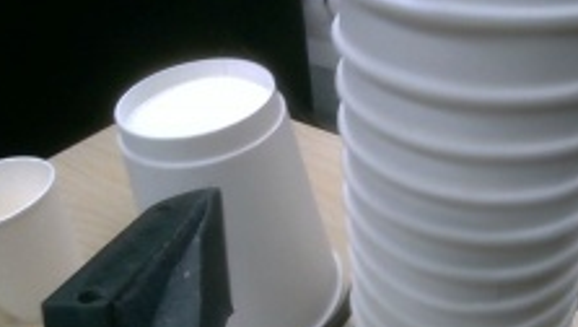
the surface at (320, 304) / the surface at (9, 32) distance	83.7 cm.
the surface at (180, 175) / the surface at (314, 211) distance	6.5 cm.
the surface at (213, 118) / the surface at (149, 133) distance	2.3 cm.
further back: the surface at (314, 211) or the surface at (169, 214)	The surface at (314, 211).
